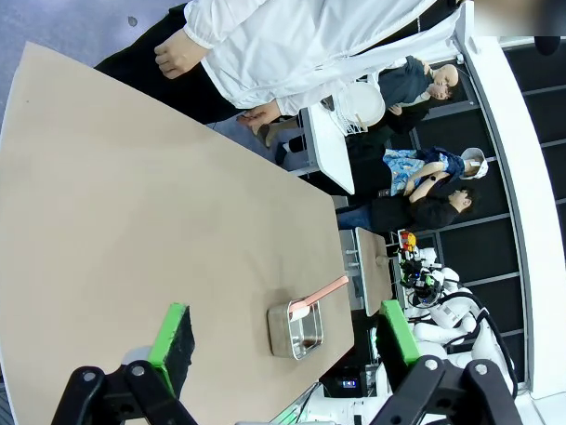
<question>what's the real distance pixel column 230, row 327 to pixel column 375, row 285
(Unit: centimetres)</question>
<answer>about 188.6 centimetres</answer>
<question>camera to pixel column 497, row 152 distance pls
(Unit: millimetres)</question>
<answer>about 3945 millimetres</answer>
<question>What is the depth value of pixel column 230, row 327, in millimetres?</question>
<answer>about 557 millimetres</answer>
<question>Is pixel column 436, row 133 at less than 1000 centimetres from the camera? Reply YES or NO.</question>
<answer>YES</answer>
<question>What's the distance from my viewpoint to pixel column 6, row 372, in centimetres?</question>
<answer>about 21.2 centimetres</answer>
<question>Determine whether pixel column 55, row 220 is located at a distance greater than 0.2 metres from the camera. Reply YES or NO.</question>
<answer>YES</answer>
